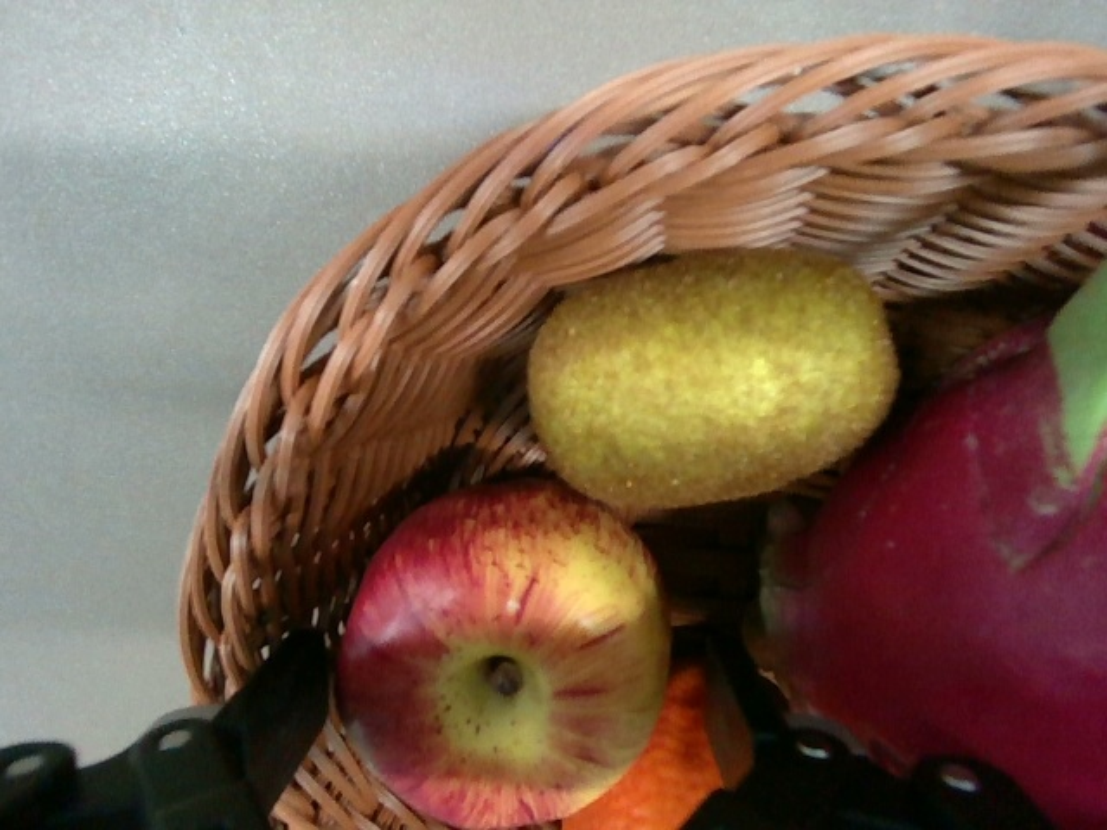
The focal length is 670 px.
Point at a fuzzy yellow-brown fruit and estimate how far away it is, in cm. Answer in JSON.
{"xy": [710, 370], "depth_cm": 10.7}
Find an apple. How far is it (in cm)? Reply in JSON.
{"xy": [504, 676], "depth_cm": 12.9}
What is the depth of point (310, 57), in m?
0.153
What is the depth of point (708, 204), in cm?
10.9
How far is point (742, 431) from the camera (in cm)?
10.8
